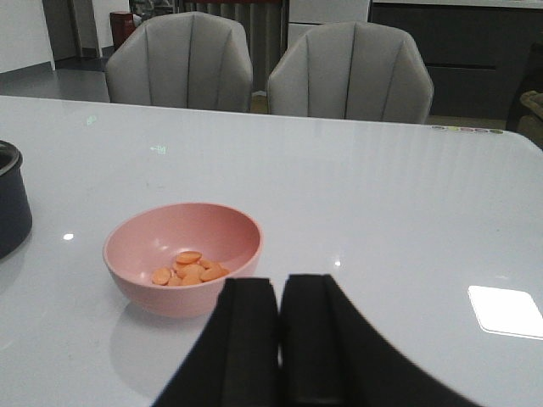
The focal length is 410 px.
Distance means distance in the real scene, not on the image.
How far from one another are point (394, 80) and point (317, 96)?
219 millimetres

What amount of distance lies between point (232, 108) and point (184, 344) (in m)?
0.998

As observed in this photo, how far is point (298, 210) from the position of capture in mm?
527

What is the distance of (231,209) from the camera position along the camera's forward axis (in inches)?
16.30

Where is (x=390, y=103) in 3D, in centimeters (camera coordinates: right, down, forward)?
(33.0, -26.1, 118.6)

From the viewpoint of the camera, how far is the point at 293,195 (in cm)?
56.5

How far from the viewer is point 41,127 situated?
79.2 cm

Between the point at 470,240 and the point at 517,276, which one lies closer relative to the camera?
the point at 517,276

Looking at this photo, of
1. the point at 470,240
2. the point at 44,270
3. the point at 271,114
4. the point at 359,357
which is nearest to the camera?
the point at 359,357

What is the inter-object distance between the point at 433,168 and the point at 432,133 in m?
0.170

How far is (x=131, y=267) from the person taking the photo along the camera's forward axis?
14.87 inches

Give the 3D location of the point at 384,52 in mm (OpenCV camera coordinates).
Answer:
(311, -402, 1183)

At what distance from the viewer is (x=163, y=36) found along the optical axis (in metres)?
1.290

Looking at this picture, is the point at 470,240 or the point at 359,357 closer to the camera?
the point at 359,357

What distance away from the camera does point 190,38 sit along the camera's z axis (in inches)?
51.45

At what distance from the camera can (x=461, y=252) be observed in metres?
0.455

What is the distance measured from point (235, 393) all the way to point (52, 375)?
0.952 ft

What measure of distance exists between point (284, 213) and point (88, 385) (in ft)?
0.945

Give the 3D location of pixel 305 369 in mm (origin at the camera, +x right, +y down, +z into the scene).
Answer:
(6, 35, 84)

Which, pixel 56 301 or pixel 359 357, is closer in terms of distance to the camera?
pixel 359 357

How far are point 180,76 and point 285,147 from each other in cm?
73.3

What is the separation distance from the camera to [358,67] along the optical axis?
1.219 metres

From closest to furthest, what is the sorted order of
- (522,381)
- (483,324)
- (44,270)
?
(522,381), (483,324), (44,270)
